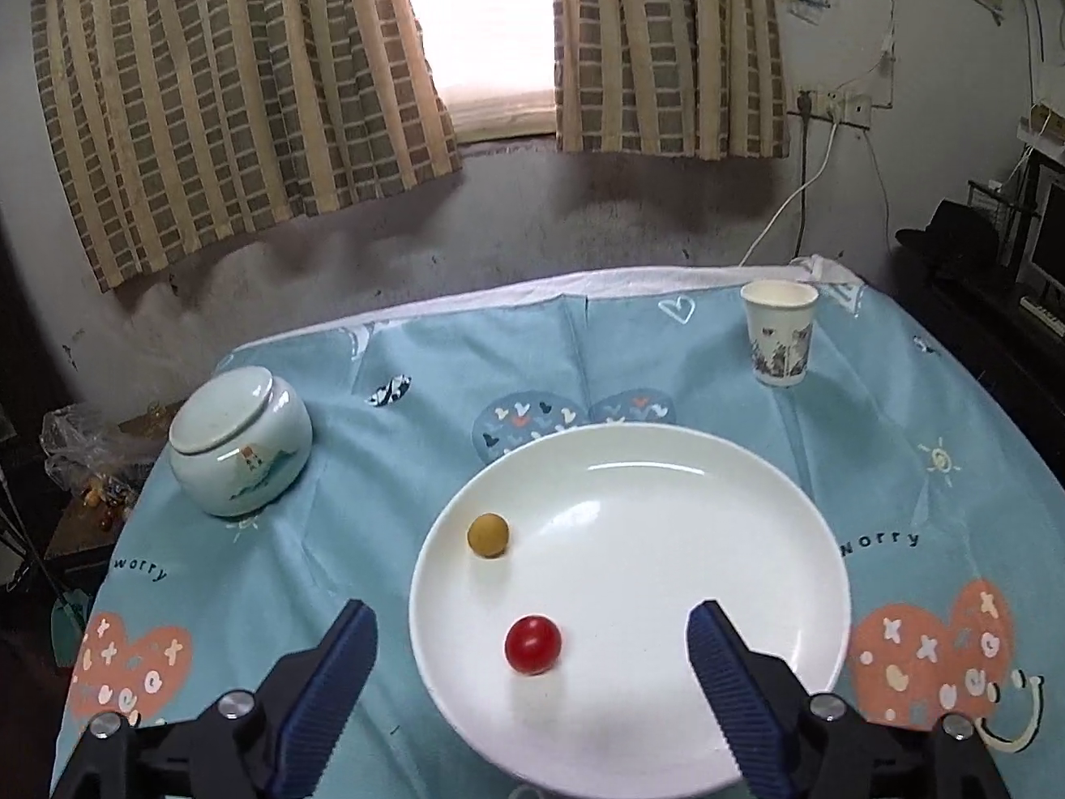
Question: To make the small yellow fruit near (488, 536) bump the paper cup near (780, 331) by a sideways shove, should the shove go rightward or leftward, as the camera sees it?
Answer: Rightward.

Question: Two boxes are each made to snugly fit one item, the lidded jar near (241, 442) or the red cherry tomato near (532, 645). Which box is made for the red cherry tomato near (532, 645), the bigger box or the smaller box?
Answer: The smaller box.

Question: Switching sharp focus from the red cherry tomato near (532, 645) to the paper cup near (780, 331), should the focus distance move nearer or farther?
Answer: Farther.

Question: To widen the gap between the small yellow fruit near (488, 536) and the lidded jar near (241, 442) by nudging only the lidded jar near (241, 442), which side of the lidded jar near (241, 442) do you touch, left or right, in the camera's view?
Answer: Right.

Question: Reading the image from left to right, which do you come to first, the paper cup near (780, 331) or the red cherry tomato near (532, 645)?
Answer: The red cherry tomato.

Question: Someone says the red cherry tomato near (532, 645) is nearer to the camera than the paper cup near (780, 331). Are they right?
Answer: Yes.

